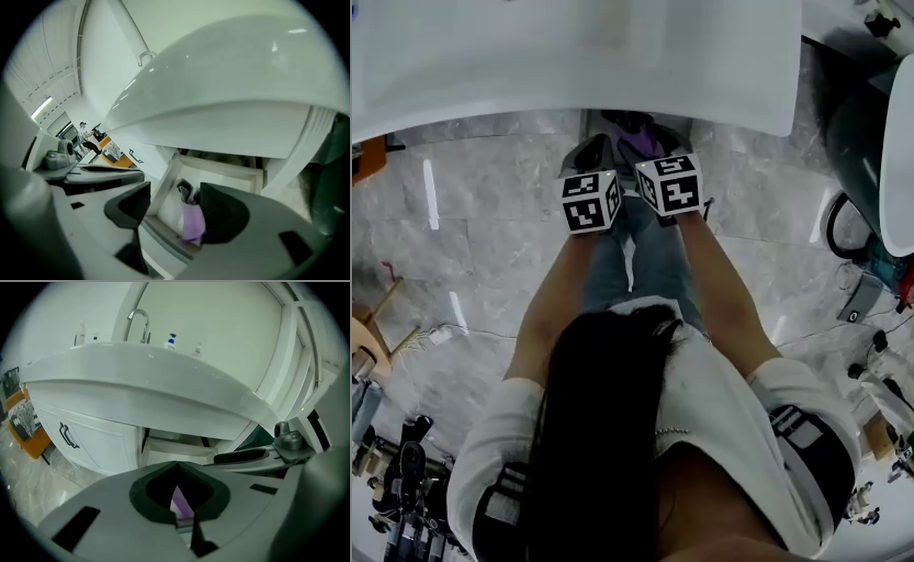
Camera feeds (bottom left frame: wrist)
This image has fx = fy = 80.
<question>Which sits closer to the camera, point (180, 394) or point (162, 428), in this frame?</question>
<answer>point (180, 394)</answer>
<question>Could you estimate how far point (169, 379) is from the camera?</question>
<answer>9 cm</answer>
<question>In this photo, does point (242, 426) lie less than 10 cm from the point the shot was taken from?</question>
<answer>no</answer>
